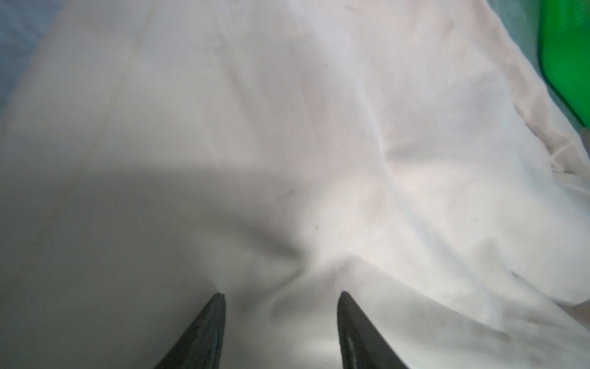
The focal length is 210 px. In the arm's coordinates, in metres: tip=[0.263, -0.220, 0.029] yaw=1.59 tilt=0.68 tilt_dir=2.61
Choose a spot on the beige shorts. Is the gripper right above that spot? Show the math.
Beige shorts: pixel (319, 128)
Spot straight below the gripper: (268, 292)
Gap right in the picture ≈ 0.027 m
Gap up in the picture ≈ 0.085 m
Picture right, in the arm's axes = (cos(yaw), sin(yaw)) = (cos(1.59), sin(1.59)) = (-0.019, 1.000)
Picture up, in the arm's axes = (-sin(yaw), cos(yaw)) = (-1.000, -0.019)
Move = gap right × picture right + gap up × picture up = 0.027 × (-0.019, 1.000) + 0.085 × (-1.000, -0.019) = (-0.086, 0.025) m
Goal = tip + move = (0.263, -0.220) + (-0.086, 0.025) = (0.177, -0.195) m
Distance to move = √((-0.086)² + 0.025²) = 0.090 m
Lined up (within 0.02 m)? 0.090 ≥ 0.02, so no
